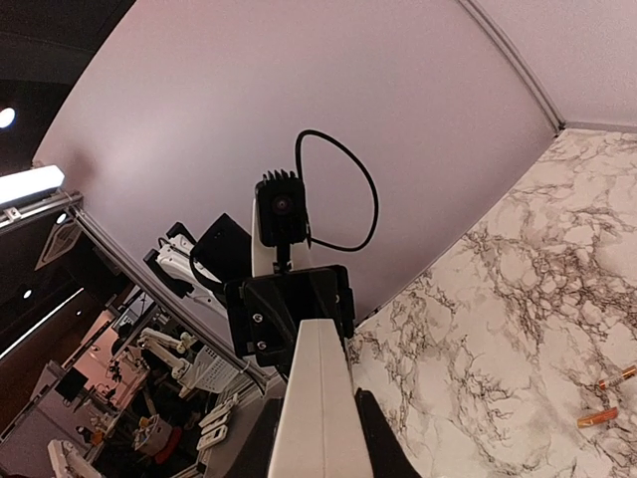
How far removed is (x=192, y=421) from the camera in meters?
2.56

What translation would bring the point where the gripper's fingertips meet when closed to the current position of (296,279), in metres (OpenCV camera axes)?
(-0.013, -0.019, 0.164)

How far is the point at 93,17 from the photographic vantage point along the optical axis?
1965 mm

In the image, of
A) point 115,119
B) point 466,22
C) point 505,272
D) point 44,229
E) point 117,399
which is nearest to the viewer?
point 505,272

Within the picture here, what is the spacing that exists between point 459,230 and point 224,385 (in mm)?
882

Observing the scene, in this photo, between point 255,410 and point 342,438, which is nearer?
point 342,438

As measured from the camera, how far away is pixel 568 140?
0.56 metres

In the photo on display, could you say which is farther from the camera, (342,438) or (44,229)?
(44,229)

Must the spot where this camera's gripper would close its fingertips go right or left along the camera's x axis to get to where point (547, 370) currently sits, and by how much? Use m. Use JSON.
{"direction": "right", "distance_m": 0.272}

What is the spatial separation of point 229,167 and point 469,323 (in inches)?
22.36

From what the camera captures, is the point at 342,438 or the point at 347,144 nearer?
the point at 342,438

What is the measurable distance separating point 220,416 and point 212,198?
60.9 cm

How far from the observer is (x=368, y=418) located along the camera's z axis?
0.08m

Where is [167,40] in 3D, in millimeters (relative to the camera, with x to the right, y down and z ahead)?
(-324, -444, 645)

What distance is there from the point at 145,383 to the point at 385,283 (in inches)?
128.27

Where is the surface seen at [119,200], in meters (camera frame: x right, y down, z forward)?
(-0.471, -0.089, 0.756)

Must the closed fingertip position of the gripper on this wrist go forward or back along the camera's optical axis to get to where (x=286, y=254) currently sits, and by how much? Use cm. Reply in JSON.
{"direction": "forward", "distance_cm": 19.0}

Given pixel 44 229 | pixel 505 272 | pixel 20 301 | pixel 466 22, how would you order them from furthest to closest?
pixel 20 301 > pixel 44 229 > pixel 466 22 > pixel 505 272

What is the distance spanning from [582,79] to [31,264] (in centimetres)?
522.5

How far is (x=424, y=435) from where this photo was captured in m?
0.39

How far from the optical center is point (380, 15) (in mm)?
630

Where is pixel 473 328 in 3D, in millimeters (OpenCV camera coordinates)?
(247, 139, 469)

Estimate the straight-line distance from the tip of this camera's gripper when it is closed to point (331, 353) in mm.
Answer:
27

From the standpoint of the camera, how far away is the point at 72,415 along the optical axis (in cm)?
244.0

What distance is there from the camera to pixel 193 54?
0.66 m

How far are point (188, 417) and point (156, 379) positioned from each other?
701 millimetres

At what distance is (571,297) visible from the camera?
1.147 feet
